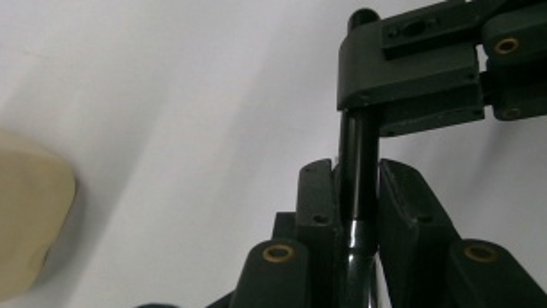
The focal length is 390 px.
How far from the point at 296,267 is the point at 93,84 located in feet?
0.678

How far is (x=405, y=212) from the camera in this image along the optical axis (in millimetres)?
76

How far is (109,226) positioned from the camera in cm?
22.0

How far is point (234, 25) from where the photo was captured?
8.62 inches

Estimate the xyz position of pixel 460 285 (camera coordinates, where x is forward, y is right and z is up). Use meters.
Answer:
(0.062, 0.032, -0.022)

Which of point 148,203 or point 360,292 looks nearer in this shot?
point 360,292

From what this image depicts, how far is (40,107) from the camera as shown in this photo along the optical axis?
0.788 ft

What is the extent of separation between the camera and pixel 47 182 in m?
0.202

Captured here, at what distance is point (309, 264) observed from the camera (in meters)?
0.068

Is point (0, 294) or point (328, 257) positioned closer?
point (328, 257)

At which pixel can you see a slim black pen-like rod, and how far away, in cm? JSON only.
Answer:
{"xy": [357, 139], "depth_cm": 9.5}

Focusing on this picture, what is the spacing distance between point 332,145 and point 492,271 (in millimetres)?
139

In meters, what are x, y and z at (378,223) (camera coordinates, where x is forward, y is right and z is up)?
(0.090, 0.025, -0.017)

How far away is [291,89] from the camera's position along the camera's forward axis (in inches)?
8.13

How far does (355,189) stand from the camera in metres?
0.092

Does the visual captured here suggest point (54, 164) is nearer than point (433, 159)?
No

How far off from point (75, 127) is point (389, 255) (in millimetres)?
207

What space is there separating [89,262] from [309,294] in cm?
19.3
